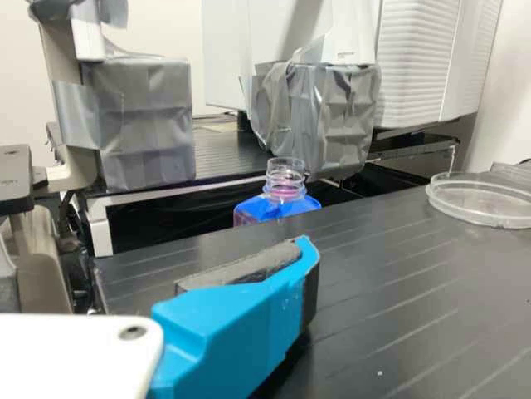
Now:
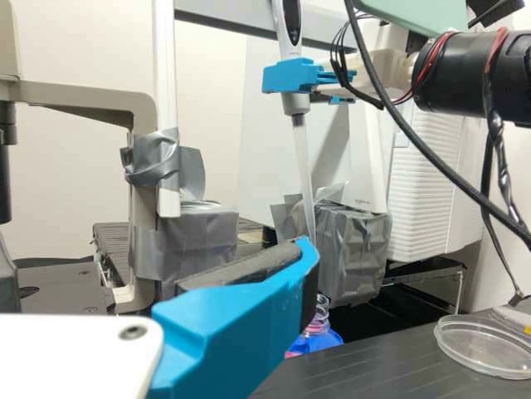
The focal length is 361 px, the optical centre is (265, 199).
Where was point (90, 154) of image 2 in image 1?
[33, 45]
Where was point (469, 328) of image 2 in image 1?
[465, 187]
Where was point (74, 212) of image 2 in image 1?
[27, 116]
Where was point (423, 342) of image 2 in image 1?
[413, 201]
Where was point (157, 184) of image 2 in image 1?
[67, 13]
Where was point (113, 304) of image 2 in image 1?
[44, 181]
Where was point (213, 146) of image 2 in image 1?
[177, 32]
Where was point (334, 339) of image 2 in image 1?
[312, 205]
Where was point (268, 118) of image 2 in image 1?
out of view
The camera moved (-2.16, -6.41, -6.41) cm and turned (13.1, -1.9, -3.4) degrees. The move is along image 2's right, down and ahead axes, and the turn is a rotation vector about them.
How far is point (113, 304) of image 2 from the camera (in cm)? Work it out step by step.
Match in image 1: (44, 181)
Lens distortion: small
Without the rotation = (44, 181) rotated by (-13.1, 1.9, 3.4) degrees = (57, 251)
Parallax in x = 57 − 113 = -56 px
Pixels from centre = 57 − 265 = -208 px
Depth = (focal length × move right − pixels from centre × move ahead) / parallax = (361 × (-2.16) − (-208) × (-6.41)) / (-56) = (-779.76 − 1333.28) / (-56) = -2113.04 / (-56) = 37.7 cm
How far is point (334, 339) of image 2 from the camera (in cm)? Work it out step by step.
Match in image 1: (312, 205)
Lens distortion: small
Without the rotation = (312, 205) rotated by (-13.1, 1.9, 3.4) degrees = (323, 293)
Parallax in y = 293 − 339 = -46 px
Pixels from centre = 293 − 199 = 94 px
Depth = (focal length × move down − pixels from centre × move ahead) / parallax = (361 × (-6.41) − 94 × (-6.41)) / (-46) = (-2314.01 − (-602.54)) / (-46) = -1711.47 / (-46) = 37.2 cm
